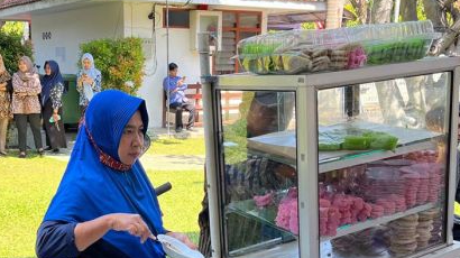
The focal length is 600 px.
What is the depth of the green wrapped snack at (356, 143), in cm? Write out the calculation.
Edges: (342, 143), (370, 143)
Actual size ≈ 10.8 cm
Size in the image = 370 - 342 = 28 px
Distance from the camera = focal length * actual size / size in the image = 600 * 10.8 / 28 = 231.4 cm
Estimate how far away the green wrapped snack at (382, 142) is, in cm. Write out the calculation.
Edges: (368, 140), (398, 141)
Actual size ≈ 11.8 cm
Size in the image = sqrt((398 - 368)^2 + (141 - 140)^2) = 30 px
Distance from the camera = focal length * actual size / size in the image = 600 * 11.8 / 30 = 236.0 cm
